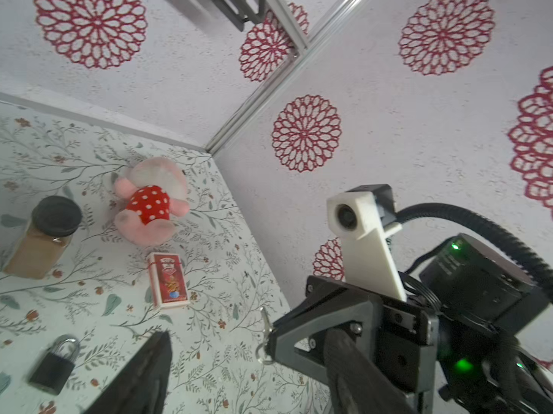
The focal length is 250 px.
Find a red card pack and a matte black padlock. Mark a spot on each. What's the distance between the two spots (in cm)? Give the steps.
Red card pack: pixel (164, 263), depth ≈ 44.7 cm
Matte black padlock: pixel (50, 375), depth ≈ 26.9 cm
Offset in the image plane ≈ 9.3 cm
Depth offset = 44.7 − 26.9 = 17.8 cm
Total distance = √(offset in the image plane² + depth offset²) = √(9.3² + 17.8²) = 20.1 cm
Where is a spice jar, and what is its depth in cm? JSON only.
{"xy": [53, 225], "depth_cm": 26.6}
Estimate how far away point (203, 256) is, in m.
0.556
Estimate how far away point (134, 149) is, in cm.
58.5
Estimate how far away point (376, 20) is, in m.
0.633
